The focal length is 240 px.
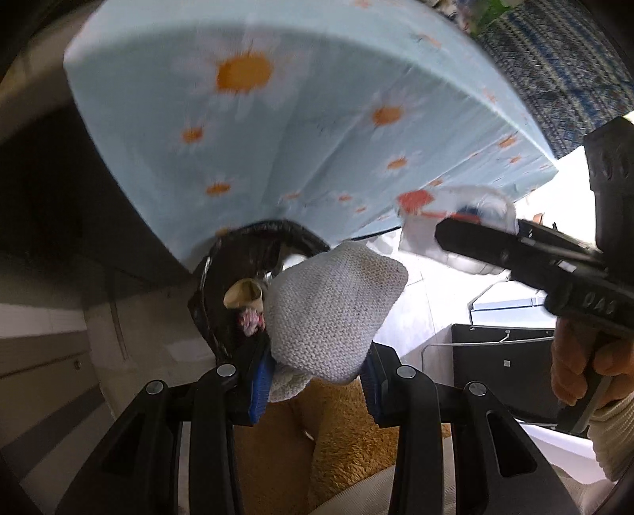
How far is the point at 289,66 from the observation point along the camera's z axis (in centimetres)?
8.7

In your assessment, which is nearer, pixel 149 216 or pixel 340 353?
pixel 340 353

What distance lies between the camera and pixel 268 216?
0.348 m

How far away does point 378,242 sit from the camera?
45.55 inches

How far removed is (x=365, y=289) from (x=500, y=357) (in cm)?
123.5

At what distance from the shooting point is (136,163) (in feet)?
0.360

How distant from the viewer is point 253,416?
63 millimetres

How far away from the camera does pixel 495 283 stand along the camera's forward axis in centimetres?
150.9

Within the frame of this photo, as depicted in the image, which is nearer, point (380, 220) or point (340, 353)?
point (340, 353)

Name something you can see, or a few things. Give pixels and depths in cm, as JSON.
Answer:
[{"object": "grey knitted sock", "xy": [333, 309], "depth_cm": 8.8}, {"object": "dark box", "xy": [503, 368], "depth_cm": 85.2}, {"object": "black-lined trash bin", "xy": [234, 273], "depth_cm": 42.5}]

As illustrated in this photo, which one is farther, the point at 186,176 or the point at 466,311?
the point at 466,311

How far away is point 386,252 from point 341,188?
93.3cm

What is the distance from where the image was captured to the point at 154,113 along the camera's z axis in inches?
3.24

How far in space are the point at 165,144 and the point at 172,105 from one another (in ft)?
0.107

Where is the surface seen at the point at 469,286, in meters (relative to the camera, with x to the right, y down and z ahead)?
(1.003, 0.145, 1.396)

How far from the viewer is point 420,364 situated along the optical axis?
45.25 inches

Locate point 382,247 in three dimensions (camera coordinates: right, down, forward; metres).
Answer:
(0.311, -0.086, 1.159)

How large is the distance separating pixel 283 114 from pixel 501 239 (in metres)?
0.135
